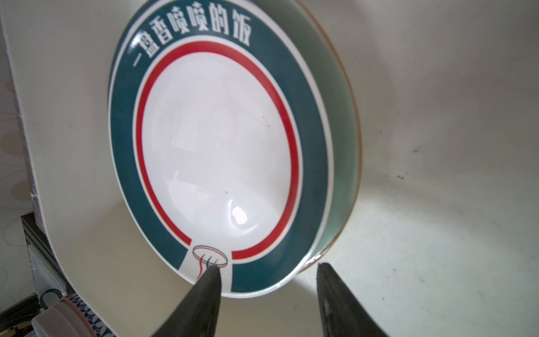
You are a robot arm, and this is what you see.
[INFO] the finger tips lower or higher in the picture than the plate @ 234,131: Lower.
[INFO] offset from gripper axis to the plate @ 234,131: 21 millimeters left / 52 millimeters up.
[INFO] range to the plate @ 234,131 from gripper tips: 80 millimeters.
